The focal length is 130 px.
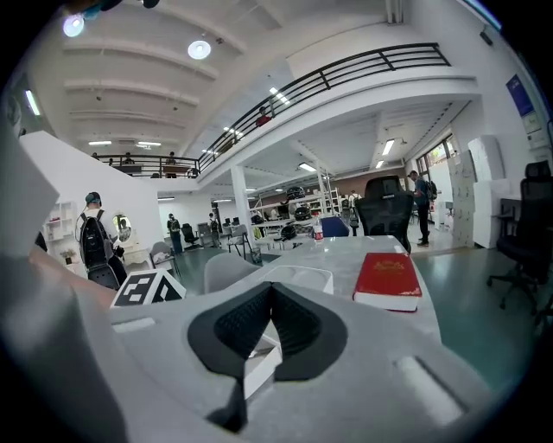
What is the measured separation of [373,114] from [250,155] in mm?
2758

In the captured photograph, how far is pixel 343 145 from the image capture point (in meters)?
3.123

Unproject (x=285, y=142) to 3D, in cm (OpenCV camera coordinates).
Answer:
(23.0, -153.7, 238.9)

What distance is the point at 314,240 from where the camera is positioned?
35.44 inches

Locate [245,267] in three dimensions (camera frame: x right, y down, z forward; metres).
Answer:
(-0.193, 0.333, 0.854)

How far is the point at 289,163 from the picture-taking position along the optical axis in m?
4.130

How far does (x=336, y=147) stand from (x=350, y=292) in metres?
3.980

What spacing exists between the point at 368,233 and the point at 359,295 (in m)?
0.994

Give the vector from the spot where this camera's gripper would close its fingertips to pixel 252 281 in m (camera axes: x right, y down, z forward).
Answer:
(-0.085, 0.218, 0.425)

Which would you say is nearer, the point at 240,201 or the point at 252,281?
the point at 252,281

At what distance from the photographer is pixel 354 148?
10.722 ft

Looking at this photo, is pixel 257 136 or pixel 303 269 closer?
pixel 303 269

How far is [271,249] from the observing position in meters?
3.689

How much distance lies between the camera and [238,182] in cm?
316.3

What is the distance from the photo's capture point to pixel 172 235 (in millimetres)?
3956

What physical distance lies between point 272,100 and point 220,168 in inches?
88.73

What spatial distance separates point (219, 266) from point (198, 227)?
530.5 cm

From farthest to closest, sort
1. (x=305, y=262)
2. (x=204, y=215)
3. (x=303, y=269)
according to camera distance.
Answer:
(x=204, y=215), (x=305, y=262), (x=303, y=269)

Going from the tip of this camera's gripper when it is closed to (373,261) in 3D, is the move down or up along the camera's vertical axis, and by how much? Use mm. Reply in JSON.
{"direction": "down", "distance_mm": 102}

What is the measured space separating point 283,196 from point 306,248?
4433 millimetres

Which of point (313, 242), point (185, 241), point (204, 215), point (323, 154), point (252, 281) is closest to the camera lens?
point (252, 281)

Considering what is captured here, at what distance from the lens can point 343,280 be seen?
16.24 inches

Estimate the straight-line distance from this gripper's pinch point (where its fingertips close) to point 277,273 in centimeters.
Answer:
32.8

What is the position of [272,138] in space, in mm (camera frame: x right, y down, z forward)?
(-28, -1612, 2352)

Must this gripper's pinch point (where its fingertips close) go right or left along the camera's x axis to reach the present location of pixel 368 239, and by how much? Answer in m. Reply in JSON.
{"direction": "right", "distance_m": 0.641}

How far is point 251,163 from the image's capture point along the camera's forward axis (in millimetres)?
3662

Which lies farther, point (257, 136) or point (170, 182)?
point (170, 182)
